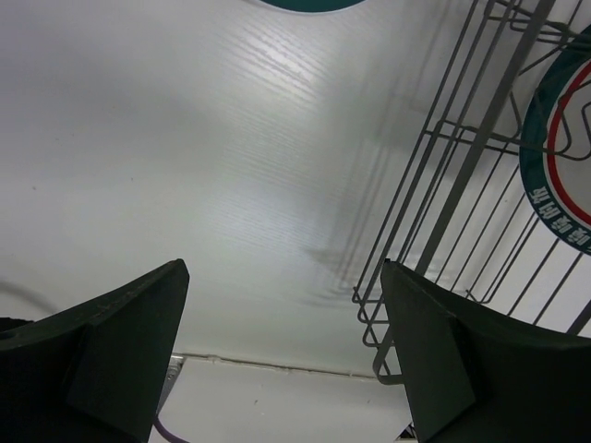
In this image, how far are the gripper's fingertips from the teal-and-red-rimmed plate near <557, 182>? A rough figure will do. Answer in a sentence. The teal-and-red-rimmed plate near <557, 182> sits 30 centimeters from the gripper's fingertips.
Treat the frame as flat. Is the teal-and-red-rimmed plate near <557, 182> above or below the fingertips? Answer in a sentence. The teal-and-red-rimmed plate near <557, 182> appears above the fingertips in the frame.
